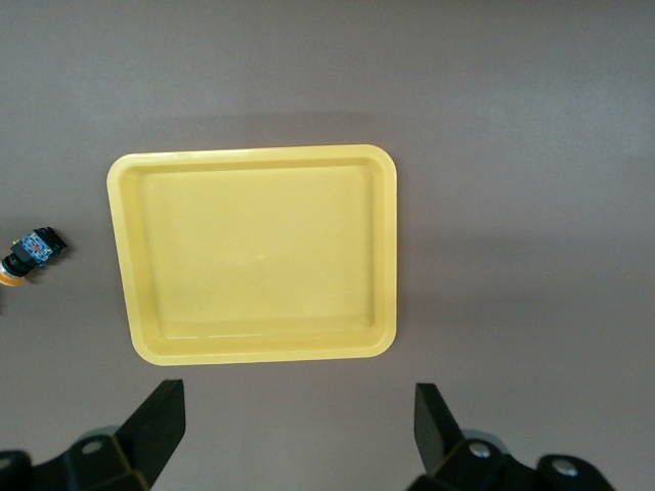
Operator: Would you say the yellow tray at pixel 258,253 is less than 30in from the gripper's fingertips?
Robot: Yes.
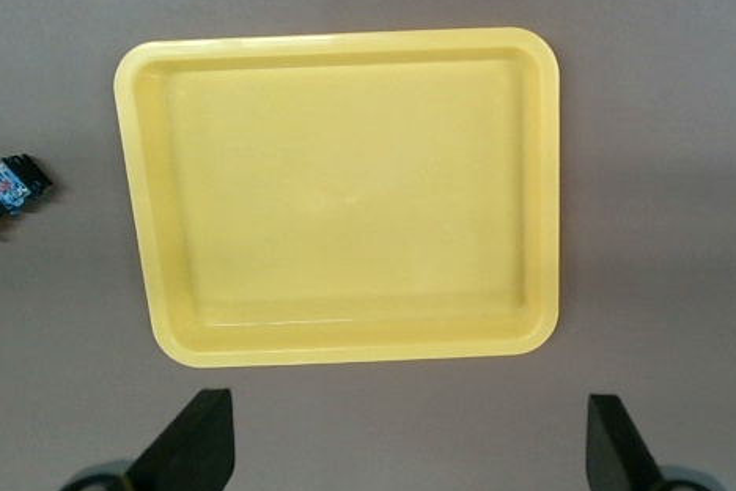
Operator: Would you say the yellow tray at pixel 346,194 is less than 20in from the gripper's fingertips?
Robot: Yes.
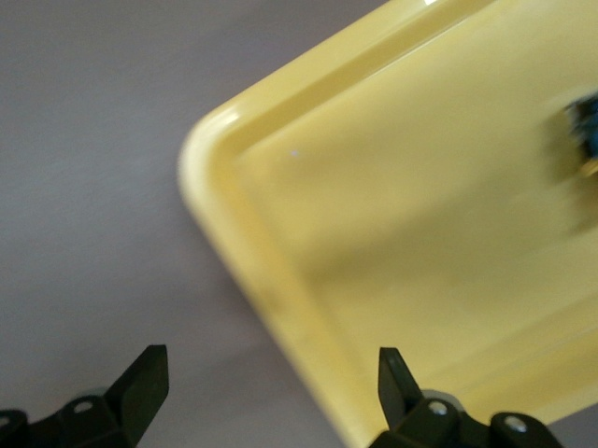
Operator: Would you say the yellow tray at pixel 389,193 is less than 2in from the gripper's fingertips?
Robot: No.
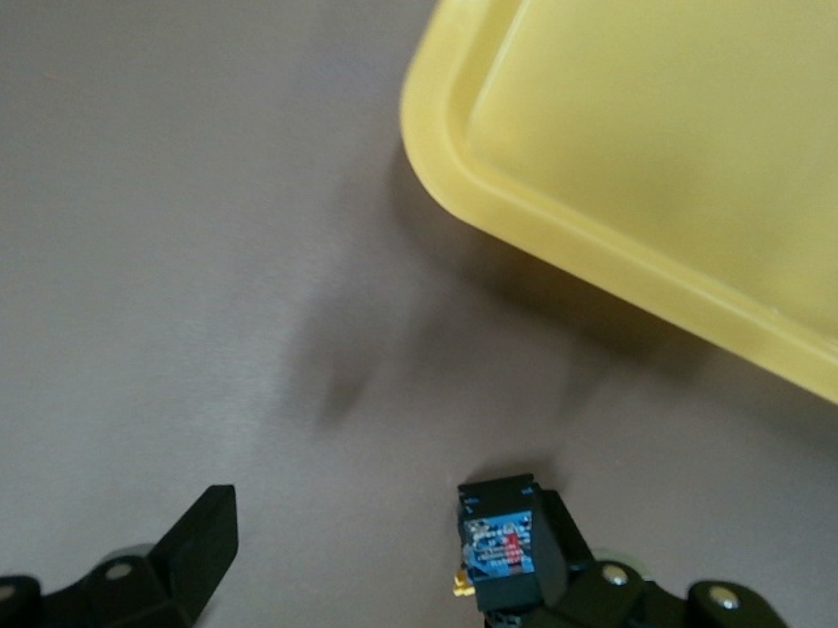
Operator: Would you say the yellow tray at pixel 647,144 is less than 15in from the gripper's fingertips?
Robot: Yes.
